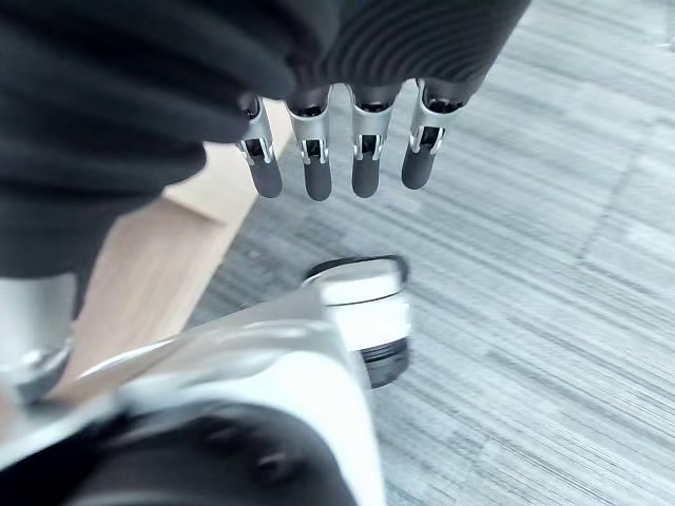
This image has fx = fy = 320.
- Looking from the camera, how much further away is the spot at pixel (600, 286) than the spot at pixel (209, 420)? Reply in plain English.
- Roughly 390 mm.
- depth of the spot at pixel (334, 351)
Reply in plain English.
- Maybe 214 mm.
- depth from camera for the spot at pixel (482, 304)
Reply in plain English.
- Looks like 548 mm.
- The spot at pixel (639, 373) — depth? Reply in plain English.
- The camera is 494 mm from the spot at pixel (639, 373).
